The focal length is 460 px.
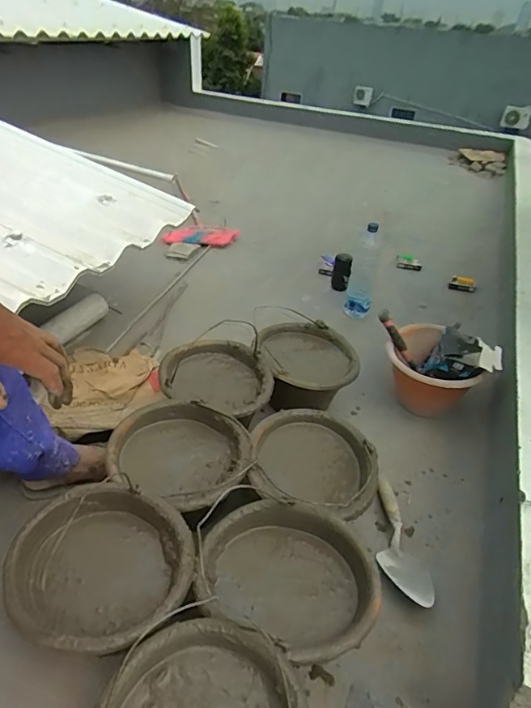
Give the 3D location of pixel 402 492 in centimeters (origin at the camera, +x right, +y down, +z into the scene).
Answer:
(29.5, 29.9, 99.3)

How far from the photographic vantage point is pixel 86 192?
4.007 feet

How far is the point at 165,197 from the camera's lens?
52.29 inches

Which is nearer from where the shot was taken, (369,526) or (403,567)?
(403,567)

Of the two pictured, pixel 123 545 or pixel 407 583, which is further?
pixel 407 583

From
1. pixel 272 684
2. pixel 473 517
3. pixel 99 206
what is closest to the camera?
pixel 272 684

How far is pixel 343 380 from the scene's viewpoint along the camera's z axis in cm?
106.1

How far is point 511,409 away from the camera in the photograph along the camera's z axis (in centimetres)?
103.9

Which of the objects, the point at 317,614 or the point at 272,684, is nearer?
the point at 272,684

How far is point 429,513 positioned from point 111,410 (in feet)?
2.420

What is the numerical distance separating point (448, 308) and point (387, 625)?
1076 millimetres

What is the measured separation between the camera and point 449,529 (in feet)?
2.948

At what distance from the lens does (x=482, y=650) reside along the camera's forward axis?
0.706 metres

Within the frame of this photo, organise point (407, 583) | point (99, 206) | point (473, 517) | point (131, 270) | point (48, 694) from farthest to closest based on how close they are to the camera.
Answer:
point (131, 270) > point (99, 206) > point (473, 517) > point (407, 583) > point (48, 694)

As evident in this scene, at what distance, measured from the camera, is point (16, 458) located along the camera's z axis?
76.8 centimetres

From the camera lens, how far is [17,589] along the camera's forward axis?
2.049ft

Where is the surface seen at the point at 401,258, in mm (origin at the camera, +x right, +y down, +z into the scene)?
(543, -382, 1837)

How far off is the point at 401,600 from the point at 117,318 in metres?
1.068

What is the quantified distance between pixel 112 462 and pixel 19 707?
14.00 inches

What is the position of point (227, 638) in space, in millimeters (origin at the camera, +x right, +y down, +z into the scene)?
(-48, 362, 587)

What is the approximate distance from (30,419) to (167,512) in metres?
0.283

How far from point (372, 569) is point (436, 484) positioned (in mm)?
399

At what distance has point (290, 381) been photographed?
1.026m
